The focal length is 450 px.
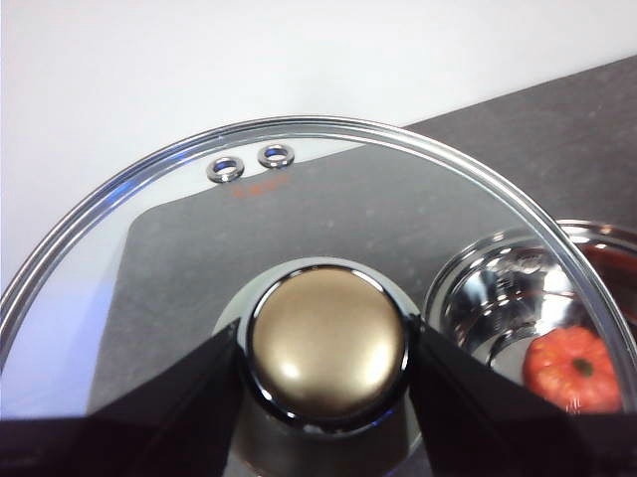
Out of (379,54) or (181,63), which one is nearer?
(181,63)

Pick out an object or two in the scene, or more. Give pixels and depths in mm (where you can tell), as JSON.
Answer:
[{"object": "pumpkin", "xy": [569, 369], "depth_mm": 368}, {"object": "glass lid", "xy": [298, 209]}]

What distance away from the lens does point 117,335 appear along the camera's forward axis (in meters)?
0.668

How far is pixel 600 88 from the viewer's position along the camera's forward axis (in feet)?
2.652

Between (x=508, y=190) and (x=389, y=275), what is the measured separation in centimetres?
44.5

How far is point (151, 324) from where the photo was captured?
2.177 ft

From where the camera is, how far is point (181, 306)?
672 millimetres

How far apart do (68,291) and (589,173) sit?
34.46 inches

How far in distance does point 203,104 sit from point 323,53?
0.216 metres

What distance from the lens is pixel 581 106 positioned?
78.4cm

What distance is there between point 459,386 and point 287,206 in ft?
2.299

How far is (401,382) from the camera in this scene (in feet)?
0.342

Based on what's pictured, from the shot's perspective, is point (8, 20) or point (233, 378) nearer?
point (233, 378)

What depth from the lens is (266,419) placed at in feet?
0.364

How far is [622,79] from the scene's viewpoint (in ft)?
2.670

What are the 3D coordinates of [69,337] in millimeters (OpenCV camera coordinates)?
(-405, 156, 718)

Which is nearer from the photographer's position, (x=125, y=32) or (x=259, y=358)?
(x=259, y=358)

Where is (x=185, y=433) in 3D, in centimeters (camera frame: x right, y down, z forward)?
(-2.6, 3.6, 8.4)
